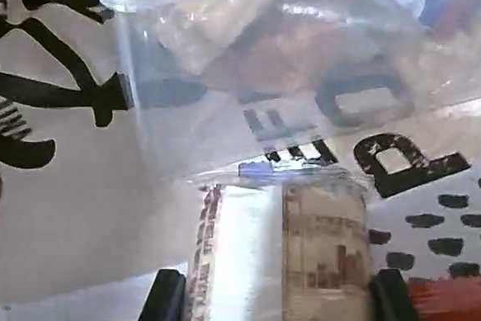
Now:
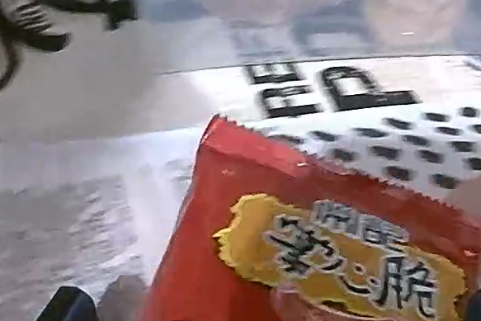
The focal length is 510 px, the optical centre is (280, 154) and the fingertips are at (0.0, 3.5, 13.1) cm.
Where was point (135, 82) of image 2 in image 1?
[139, 195]
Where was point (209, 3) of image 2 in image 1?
[214, 81]
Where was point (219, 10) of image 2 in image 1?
[227, 86]
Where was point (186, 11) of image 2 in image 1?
[187, 92]
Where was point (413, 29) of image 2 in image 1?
[453, 76]
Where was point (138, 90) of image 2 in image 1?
[144, 205]
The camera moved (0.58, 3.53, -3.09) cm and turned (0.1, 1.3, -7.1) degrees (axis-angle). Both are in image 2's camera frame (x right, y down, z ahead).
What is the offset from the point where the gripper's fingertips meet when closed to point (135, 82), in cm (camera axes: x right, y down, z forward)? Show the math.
Same point in image 1: (139, 195)
Lens distortion: small
Without the rotation = (139, 195) rotated by (-0.1, -1.3, 7.1) degrees = (122, 178)
Parallax in y = 178 - 82 = 96 px
Pixels from centre = 178 - 154 = 24 px
Depth = (focal length * move down - pixels from centre * move ahead) / parallax = (510 * 3.53 - 24 * (-3.09)) / 96 = (1800.3 - (-74.16)) / 96 = 1874.46 / 96 = 19.5 cm
Right of the camera ≈ -5.7 cm
Down from the camera ≈ -2.8 cm
Offset = (right, down, depth) - fingertips = (-5.7, -2.8, 19.5) - (0.0, 3.5, 13.1) = (-5.7, -6.3, 6.4) cm
Would the fingertips close on that exact spot? no
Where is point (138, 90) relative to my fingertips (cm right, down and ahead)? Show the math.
Same point in image 1: (144, 205)
Lens distortion: small
Without the rotation = (144, 205) rotated by (-0.1, -1.3, 7.1) degrees = (126, 188)
Parallax in y = 188 - 90 = 98 px
Pixels from centre = 188 - 154 = 34 px
Depth = (focal length * move down - pixels from centre * move ahead) / parallax = (510 * 3.53 - 34 * (-3.09)) / 98 = (1800.3 - (-105.06)) / 98 = 1905.36 / 98 = 19.4 cm
Right of the camera ≈ -5.6 cm
Down from the camera ≈ -2.5 cm
Offset = (right, down, depth) - fingertips = (-5.6, -2.5, 19.4) - (0.0, 3.5, 13.1) = (-5.6, -6.0, 6.3) cm
Would the fingertips close on that exact spot? no
